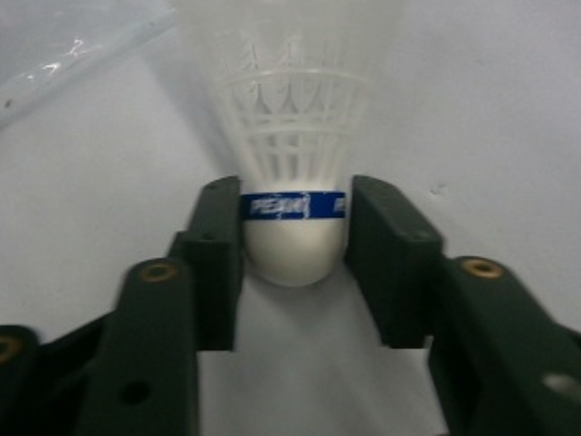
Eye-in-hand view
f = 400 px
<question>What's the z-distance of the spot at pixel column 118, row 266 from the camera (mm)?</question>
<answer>~110mm</answer>
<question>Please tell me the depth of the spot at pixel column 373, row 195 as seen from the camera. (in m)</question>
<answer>~0.089m</answer>
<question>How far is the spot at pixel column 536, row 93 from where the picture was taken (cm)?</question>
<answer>~12.2cm</answer>
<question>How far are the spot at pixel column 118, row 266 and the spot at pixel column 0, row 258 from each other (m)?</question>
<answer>~0.036m</answer>
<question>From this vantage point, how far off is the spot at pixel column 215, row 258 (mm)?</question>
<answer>~74mm</answer>
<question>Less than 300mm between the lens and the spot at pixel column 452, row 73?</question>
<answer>Yes</answer>
